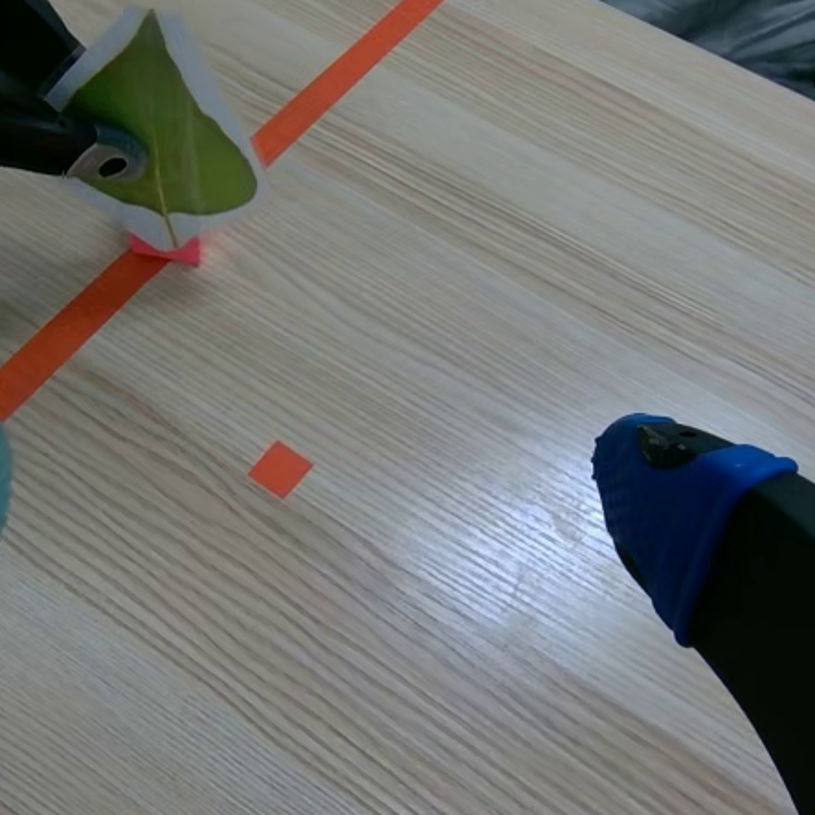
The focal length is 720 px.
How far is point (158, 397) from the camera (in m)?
0.310
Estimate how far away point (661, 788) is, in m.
0.262
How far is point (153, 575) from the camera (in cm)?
27.7
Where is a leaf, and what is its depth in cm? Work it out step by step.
Position in the image: (197, 175)
Opposite edges: (102, 69), (195, 214)
Size in the image = √((195 - 102)² + (214 - 69)²) = 172 px
Actual size ≈ 7.0 cm
Depth = focal length · actual size / size in the image = 720 · 7.0 / 172 = 29.3 cm
